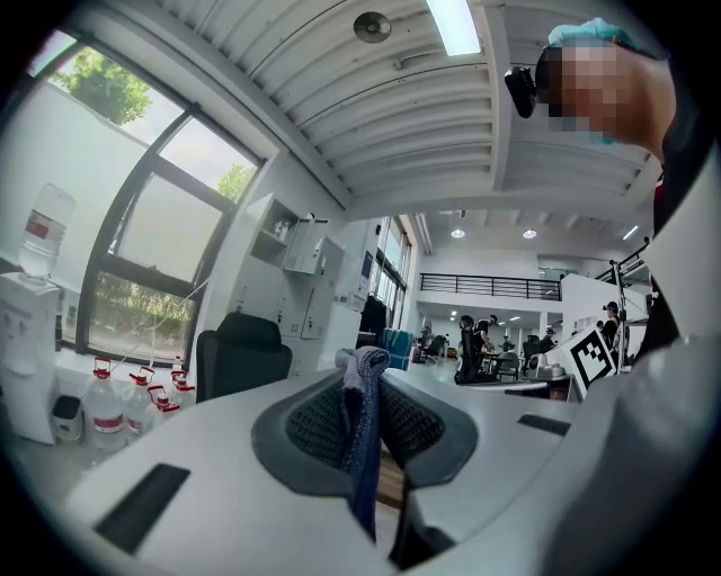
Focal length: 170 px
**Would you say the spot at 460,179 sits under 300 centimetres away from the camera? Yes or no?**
Yes.

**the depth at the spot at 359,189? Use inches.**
91.0 inches.

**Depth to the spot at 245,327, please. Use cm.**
84.3 centimetres.

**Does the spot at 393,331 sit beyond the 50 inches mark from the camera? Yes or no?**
Yes.

